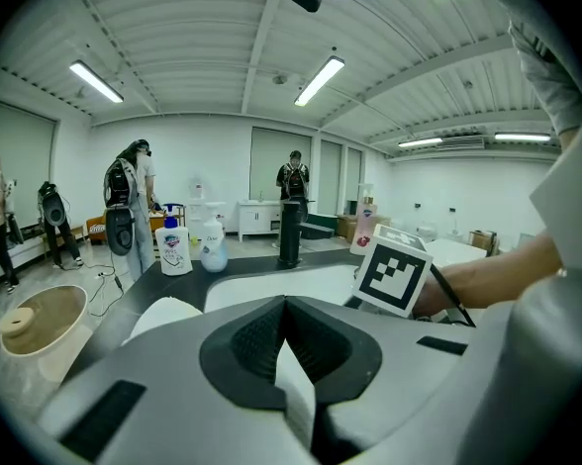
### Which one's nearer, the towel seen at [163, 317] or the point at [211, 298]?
The towel seen at [163, 317].

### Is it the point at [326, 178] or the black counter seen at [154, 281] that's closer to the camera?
The black counter seen at [154, 281].

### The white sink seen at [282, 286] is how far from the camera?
About 1.1 ft.

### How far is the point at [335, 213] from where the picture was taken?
About 14.5 ft.

